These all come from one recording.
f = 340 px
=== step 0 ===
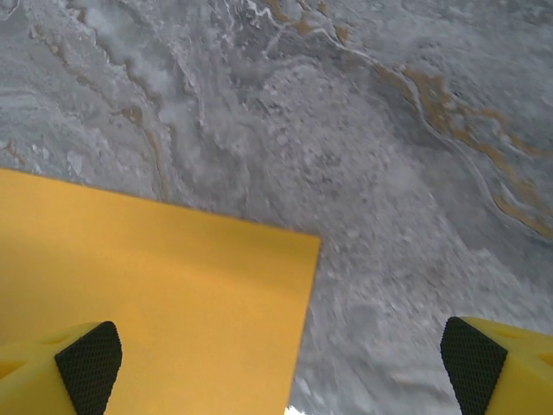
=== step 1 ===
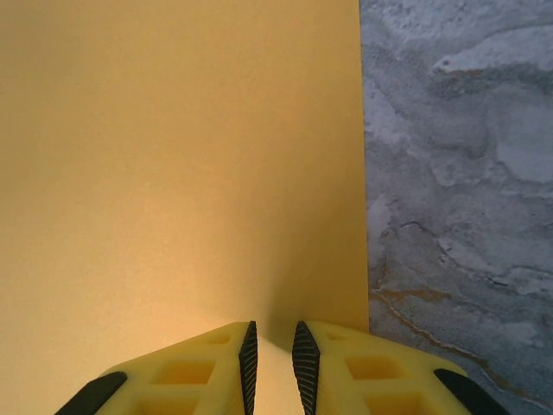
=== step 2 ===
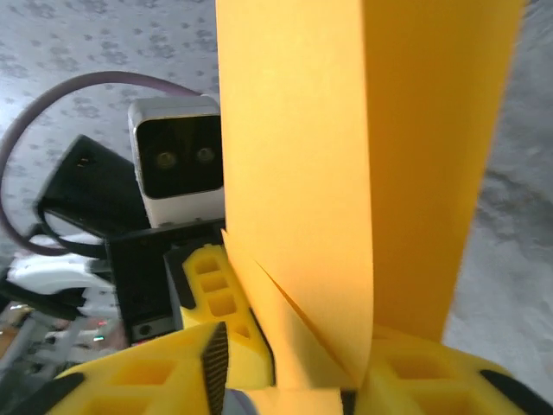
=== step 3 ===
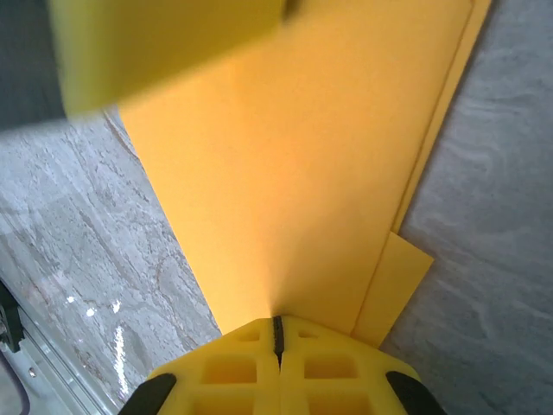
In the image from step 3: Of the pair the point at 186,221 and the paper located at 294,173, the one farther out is the point at 186,221.
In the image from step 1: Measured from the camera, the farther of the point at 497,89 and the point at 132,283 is the point at 132,283.
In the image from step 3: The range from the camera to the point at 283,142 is eight centimetres.
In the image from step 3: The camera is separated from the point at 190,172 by ten centimetres.
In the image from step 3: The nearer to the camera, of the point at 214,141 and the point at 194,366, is the point at 194,366.
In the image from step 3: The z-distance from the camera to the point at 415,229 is six centimetres.
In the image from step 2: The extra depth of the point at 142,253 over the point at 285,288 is six centimetres.
